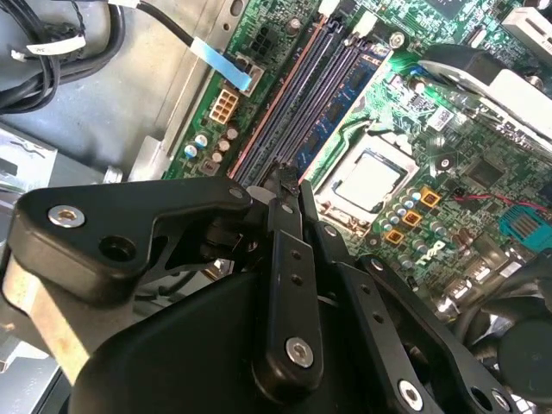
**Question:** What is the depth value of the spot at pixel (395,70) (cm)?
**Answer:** 20 cm

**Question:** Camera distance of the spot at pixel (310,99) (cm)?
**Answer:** 20 cm

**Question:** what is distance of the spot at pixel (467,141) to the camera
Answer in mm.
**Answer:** 219 mm

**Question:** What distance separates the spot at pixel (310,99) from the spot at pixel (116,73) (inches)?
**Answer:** 5 in

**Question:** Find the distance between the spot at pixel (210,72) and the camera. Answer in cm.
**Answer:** 20 cm

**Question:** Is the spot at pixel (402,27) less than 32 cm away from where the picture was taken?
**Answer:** Yes

